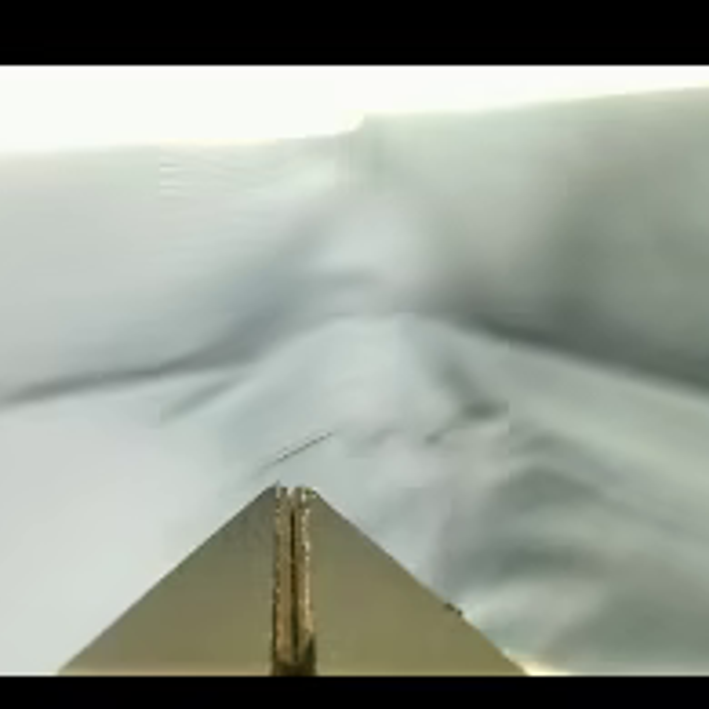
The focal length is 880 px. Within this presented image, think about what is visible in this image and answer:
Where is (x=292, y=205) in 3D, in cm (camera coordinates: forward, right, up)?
(27.1, -1.9, 4.6)

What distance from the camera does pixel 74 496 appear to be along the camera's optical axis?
243mm

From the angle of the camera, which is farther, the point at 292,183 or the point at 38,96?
the point at 292,183

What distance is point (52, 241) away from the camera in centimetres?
22.3

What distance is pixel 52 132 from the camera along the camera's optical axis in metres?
0.22

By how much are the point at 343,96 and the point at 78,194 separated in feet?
0.31

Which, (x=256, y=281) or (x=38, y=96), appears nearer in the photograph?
(x=38, y=96)

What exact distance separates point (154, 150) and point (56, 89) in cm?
3.1

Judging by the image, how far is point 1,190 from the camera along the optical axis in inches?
8.31

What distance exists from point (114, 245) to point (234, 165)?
0.04 meters

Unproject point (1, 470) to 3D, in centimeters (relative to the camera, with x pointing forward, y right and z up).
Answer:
(22.8, -9.4, -3.1)

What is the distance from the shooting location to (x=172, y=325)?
0.25 m

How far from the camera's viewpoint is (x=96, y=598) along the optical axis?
0.840 ft

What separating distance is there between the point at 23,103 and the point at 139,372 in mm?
79

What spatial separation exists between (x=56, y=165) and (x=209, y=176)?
0.05 meters

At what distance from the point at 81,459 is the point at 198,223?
0.07 meters

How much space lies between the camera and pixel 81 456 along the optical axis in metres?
0.24

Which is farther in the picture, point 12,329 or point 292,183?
point 292,183

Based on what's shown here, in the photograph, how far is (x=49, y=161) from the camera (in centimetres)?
21.7

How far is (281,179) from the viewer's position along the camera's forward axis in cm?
26.7

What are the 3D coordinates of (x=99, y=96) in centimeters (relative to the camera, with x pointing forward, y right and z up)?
(22.2, -6.5, 6.6)
